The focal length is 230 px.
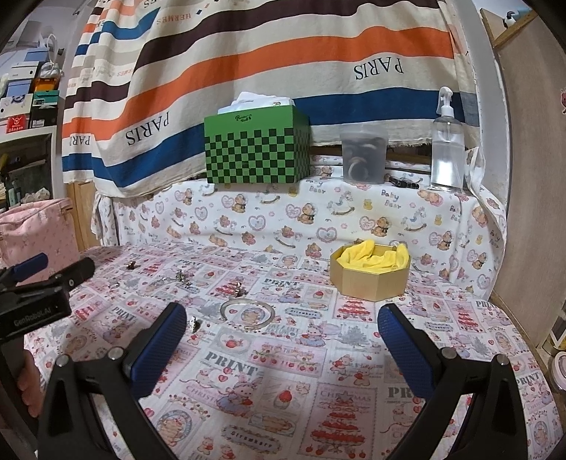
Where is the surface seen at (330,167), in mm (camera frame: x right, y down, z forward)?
(101, -134, 462)

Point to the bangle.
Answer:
(248,309)

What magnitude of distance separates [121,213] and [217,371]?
0.584 meters

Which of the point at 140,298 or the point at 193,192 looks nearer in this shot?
the point at 140,298

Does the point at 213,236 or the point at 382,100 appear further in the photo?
the point at 213,236

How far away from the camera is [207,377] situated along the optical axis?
0.535 feet

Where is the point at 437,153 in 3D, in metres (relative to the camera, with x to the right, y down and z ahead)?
(0.294, -0.148, 0.340)

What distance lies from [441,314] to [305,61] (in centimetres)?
50.7

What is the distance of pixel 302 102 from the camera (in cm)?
41.9

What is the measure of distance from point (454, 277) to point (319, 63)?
48.5cm

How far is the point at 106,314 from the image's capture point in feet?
0.735

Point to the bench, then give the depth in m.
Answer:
(285, 396), 0.149 m

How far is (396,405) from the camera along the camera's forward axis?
0.412 ft

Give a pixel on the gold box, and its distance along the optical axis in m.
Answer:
(369, 281), 0.267 m

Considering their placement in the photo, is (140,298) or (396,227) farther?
(396,227)

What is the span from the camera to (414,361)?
0.209 feet

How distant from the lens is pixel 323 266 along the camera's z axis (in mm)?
379

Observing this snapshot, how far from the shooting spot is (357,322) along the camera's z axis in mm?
236

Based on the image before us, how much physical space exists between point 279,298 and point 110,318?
0.782 ft

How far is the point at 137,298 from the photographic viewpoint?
27.1 cm
